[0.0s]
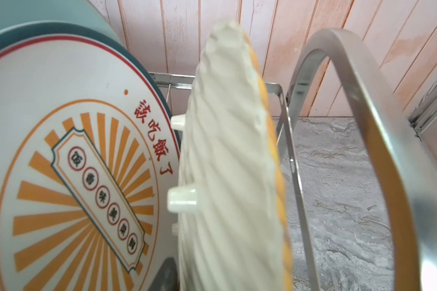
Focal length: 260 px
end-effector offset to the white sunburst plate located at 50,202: 7 centimetres to the left, 1 centimetre up, 2 centimetres forward.
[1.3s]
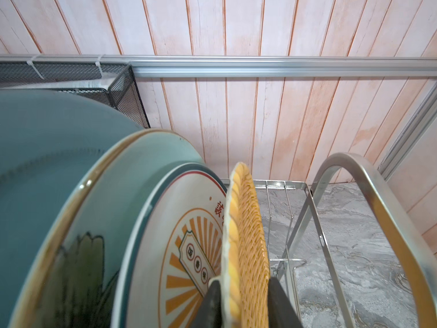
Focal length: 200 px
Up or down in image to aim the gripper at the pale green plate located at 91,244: Up.
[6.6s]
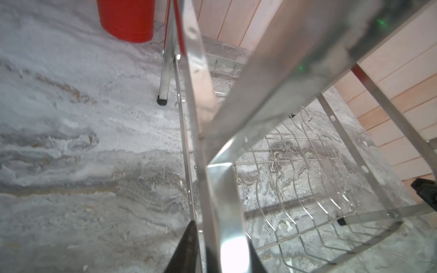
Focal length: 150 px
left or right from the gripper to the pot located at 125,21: Left.
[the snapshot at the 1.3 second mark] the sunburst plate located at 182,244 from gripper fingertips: 6 centimetres.
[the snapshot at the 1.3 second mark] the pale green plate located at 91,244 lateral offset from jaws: 6 centimetres to the left.
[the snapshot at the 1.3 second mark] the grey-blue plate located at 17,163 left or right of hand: Left.
